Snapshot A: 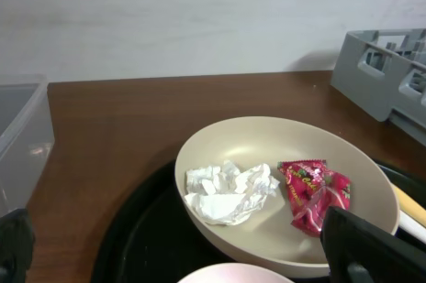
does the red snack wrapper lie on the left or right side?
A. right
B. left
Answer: A.
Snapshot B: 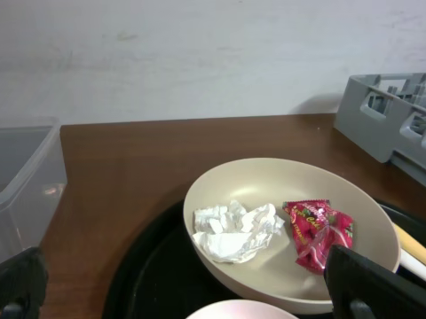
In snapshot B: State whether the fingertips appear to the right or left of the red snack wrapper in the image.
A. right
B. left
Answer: B.
